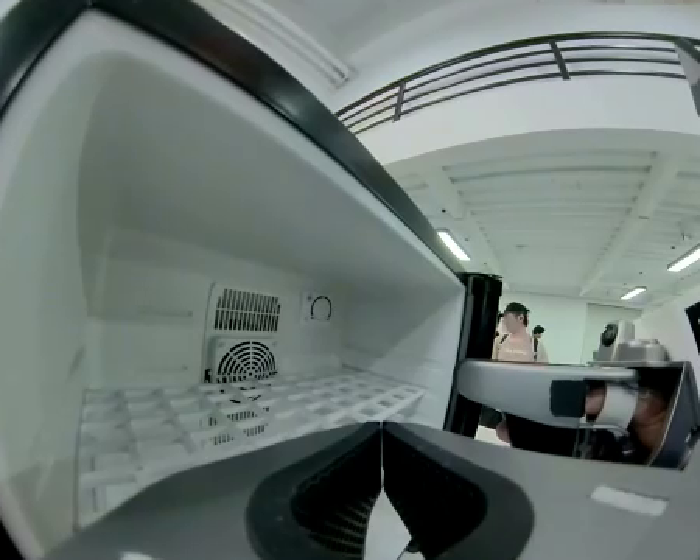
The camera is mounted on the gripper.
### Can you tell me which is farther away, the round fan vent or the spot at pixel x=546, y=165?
the spot at pixel x=546, y=165

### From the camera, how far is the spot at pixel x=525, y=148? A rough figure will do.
1234 millimeters

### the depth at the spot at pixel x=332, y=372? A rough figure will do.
364 millimeters

